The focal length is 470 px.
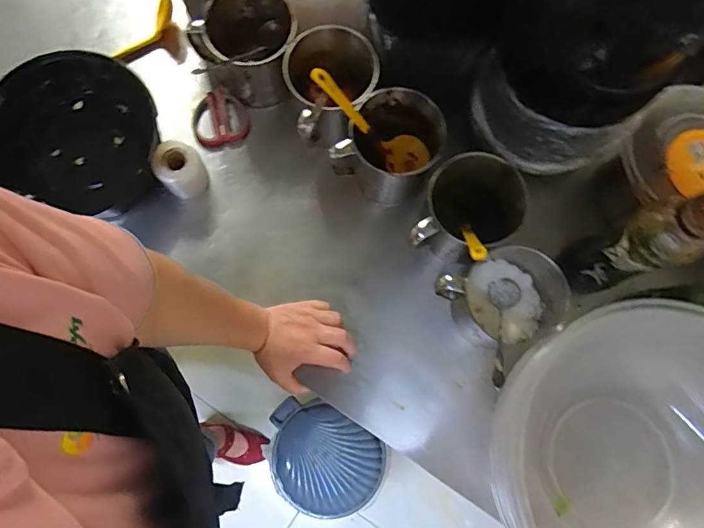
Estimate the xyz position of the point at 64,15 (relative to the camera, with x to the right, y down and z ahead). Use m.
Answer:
(-0.417, -0.359, 0.691)

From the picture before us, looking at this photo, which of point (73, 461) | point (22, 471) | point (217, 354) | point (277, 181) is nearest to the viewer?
point (22, 471)

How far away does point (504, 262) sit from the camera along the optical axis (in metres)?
0.585

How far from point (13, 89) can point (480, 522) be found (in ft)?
4.696

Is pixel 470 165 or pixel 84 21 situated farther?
pixel 84 21

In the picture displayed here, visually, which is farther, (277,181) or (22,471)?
(277,181)

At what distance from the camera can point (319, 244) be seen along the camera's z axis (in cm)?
62.7

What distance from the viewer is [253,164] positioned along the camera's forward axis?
65.5cm

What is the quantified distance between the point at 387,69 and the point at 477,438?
467mm

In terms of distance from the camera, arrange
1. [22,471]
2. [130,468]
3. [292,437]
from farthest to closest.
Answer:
1. [292,437]
2. [130,468]
3. [22,471]

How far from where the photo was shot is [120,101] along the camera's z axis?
0.663 metres

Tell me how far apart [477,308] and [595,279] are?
0.477 ft

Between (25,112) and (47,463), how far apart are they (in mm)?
613

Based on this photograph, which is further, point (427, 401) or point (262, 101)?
point (262, 101)

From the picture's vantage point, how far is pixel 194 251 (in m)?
0.630

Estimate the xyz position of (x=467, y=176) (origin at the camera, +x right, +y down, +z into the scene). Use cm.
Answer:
(14.3, -10.8, 59.3)

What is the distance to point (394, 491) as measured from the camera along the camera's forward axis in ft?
4.457

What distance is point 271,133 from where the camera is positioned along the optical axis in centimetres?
74.1

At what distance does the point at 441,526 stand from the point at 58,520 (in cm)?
137.1

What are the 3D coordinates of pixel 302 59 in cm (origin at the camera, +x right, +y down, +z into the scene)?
(-6.4, -26.2, 61.7)

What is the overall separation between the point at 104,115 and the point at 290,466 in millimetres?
784

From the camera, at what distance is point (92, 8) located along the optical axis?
2.268ft

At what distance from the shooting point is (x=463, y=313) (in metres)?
0.588
